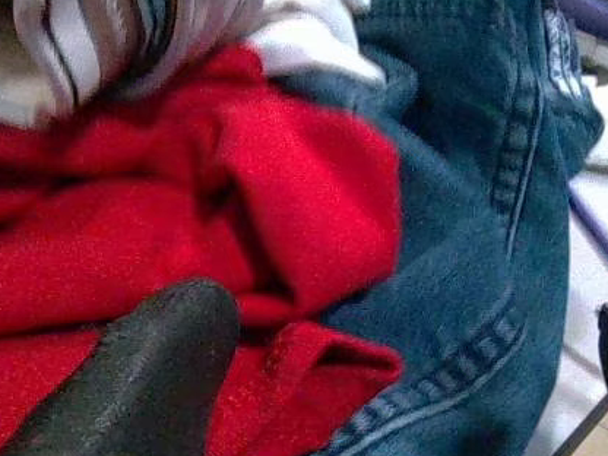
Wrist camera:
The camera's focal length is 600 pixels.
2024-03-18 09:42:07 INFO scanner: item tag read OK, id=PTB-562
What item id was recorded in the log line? PTB-562
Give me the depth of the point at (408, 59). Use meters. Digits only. 0.182
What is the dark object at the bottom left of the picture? It is a dark, rounded finger that looks like part of the gripper.
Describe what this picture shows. A dark gripper finger reaches over a pile of clothes that includes a red garment, blue denim, and striped and white fabric.
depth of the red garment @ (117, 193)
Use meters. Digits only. 0.124
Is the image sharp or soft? Soft, blurry and grainy
